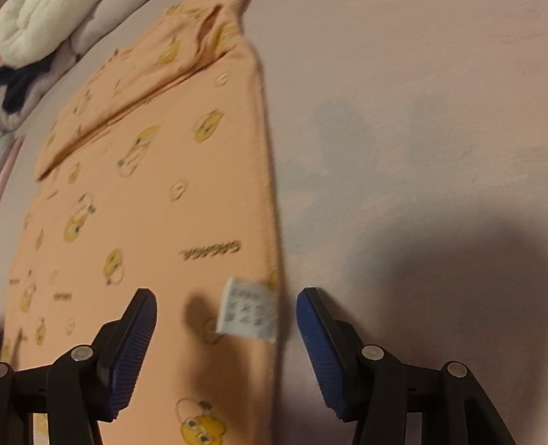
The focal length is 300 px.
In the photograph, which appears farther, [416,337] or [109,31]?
[109,31]

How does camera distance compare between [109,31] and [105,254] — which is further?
[109,31]

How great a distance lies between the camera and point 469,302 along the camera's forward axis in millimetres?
74

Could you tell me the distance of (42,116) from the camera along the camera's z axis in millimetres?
456

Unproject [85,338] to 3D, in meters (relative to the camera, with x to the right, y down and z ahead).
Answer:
(-0.106, 0.069, 0.143)

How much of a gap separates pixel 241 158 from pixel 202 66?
0.323 feet

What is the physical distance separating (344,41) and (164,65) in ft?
0.465

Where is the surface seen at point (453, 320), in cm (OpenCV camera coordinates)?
(5.3, 2.8, 7.5)

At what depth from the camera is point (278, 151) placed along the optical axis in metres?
0.127

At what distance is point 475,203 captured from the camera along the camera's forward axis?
8.2 centimetres

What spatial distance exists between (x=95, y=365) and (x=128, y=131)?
0.188 meters

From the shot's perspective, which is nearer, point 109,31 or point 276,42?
point 276,42

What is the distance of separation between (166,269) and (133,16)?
501 millimetres

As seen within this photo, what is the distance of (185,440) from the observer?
9.5cm

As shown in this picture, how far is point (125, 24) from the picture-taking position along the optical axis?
1.314ft

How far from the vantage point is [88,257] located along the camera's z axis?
169 millimetres

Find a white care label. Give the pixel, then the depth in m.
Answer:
(248, 315), 0.096 m

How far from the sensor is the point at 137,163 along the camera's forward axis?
0.586 feet
